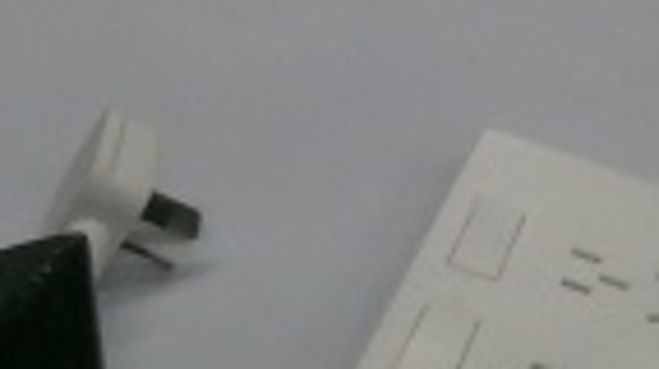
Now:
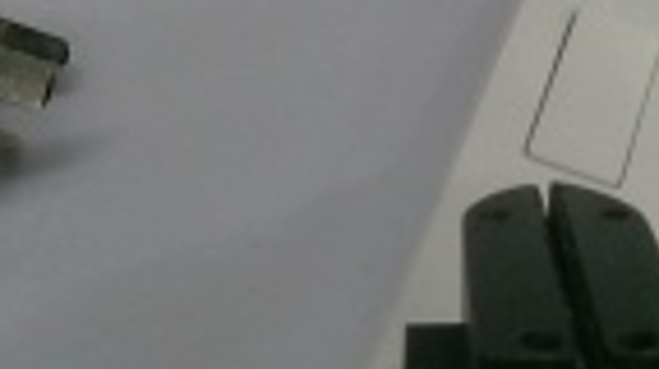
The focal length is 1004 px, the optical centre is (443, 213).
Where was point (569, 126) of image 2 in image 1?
[472, 250]
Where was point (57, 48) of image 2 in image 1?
[197, 214]
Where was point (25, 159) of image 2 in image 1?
[175, 271]
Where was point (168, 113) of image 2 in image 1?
[253, 251]
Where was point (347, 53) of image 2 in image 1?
[354, 224]
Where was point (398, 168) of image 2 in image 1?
[382, 284]
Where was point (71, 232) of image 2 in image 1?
[201, 308]
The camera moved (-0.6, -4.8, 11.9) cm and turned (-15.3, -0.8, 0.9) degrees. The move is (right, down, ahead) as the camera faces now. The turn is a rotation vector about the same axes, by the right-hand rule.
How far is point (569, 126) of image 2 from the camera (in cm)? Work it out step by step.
Same point in image 1: (472, 250)
Lens distortion: small
Without the rotation = (472, 250) rotated by (15.3, 0.8, -0.9) degrees = (486, -23)
Disparity in y = -23 − 126 = -149 px
Pixels from centre = -23 − 213 = -236 px
Depth = (focal length × move down − pixels from centre × move ahead) ÷ disparity = (1004 × (-4.8) − (-236) × 11.9) ÷ (-149) = (-4819.2 − (-2808.4)) ÷ (-149) = -2010.8 ÷ (-149) = 13.5 cm
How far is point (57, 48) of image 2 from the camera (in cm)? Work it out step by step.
Same point in image 1: (197, 214)
Lens distortion: small
Without the rotation = (197, 214) rotated by (15.3, 0.8, -0.9) degrees = (201, -56)
Disparity in x = 201 − 57 = 144 px
Pixels from centre = 201 − 443 = -242 px
Depth = (focal length × move right − pixels from centre × move ahead) ÷ disparity = (1004 × (-0.6) − (-242) × 11.9) ÷ 144 = (-602.4 − (-2879.8)) ÷ 144 = 2277.4 ÷ 144 = 15.8 cm
